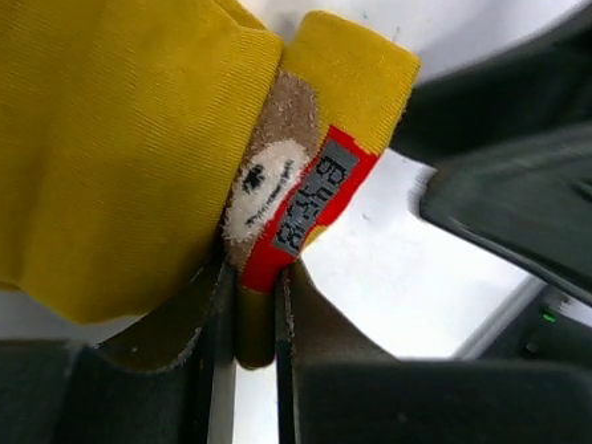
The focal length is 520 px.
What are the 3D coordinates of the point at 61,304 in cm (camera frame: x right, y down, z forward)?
(-4.8, 1.7, 10.7)

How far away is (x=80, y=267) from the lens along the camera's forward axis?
10.5 cm

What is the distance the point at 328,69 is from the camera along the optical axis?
0.395ft

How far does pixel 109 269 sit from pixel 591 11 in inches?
6.59

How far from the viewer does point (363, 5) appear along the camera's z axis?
0.17 m

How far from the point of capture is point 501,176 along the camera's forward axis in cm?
11.5

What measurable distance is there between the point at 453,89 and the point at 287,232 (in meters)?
0.08

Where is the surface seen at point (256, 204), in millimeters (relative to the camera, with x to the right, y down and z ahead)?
(-9, -4, 122)

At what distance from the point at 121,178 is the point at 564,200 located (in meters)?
0.10

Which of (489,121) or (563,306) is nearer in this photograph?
(489,121)

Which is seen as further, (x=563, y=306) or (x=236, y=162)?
(x=563, y=306)

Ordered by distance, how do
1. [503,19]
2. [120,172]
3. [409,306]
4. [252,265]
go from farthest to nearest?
[409,306]
[503,19]
[252,265]
[120,172]

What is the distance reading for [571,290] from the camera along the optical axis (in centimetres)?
12.7

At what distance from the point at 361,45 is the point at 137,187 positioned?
0.06 meters

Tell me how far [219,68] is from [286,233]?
0.133 ft

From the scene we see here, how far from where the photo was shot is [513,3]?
9.59 inches

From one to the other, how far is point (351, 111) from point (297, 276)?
0.130ft

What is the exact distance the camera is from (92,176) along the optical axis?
0.328 feet

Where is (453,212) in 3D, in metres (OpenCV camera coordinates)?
(0.035, -0.002, 0.118)

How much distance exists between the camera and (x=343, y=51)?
12.0cm

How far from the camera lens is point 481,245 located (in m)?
0.12

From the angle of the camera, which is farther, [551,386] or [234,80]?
[234,80]

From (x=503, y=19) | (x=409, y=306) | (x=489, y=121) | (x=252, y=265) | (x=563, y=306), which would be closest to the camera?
(x=252, y=265)
